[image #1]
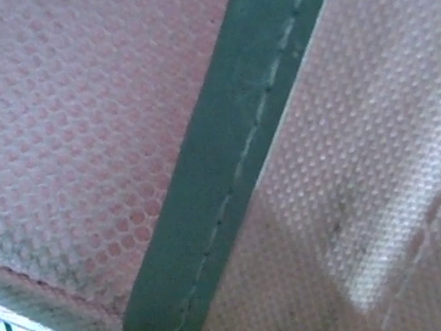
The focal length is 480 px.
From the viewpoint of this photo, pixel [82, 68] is 6.6 cm away.
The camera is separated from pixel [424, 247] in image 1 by 6.5 cm.
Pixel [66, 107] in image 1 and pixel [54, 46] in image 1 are 0.8 cm apart.
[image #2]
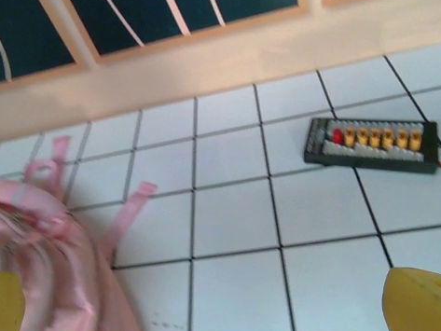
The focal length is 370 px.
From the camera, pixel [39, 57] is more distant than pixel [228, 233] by 13.3 cm.
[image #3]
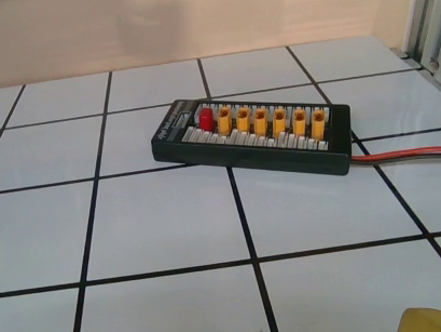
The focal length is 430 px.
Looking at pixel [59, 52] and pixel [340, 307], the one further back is pixel [59, 52].
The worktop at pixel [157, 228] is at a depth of 27.2 cm.
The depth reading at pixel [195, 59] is 48.4 cm.
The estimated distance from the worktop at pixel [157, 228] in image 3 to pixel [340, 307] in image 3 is 11.8 cm.
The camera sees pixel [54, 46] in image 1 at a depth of 6.6 cm.
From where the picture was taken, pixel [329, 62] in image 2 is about 58.1 cm away.
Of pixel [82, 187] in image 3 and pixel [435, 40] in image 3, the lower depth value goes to pixel [82, 187] in image 3.
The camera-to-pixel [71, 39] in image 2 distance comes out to 54.1 cm.
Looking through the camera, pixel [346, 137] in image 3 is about 30.8 cm away.
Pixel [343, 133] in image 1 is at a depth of 6.3 cm.
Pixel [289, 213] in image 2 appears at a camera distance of 43.0 cm.
